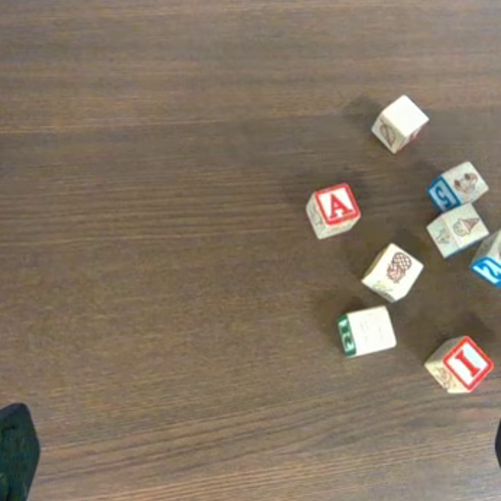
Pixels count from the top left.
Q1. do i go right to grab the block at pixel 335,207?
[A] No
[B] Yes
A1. [B] Yes

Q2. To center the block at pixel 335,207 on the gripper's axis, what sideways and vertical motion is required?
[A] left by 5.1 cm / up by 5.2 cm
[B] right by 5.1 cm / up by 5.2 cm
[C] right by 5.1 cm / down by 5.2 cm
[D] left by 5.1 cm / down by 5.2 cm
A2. [C] right by 5.1 cm / down by 5.2 cm

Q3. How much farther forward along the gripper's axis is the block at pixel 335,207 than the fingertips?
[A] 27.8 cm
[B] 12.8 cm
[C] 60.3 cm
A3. [A] 27.8 cm

